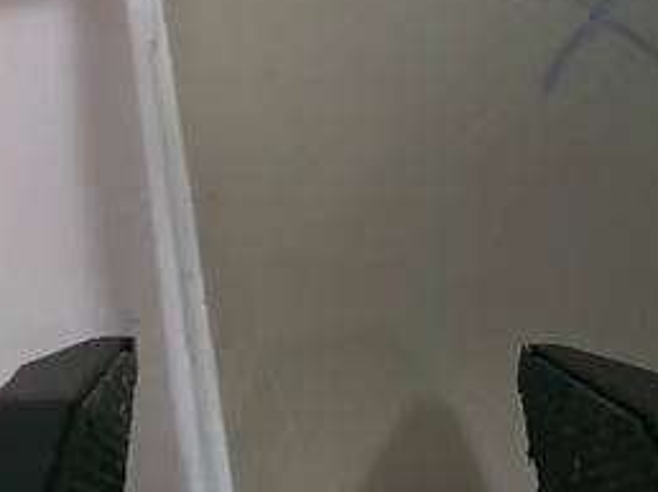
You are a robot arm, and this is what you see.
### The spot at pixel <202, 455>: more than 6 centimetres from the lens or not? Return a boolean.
True

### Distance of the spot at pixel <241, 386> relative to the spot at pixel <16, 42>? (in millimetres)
76 millimetres.

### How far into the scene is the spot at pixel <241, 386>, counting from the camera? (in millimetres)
125 millimetres.

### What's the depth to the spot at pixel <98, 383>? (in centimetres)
8.6 centimetres.

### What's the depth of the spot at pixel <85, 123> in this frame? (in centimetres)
15.2 centimetres.

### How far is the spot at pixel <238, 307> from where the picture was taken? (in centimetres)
13.2 centimetres.

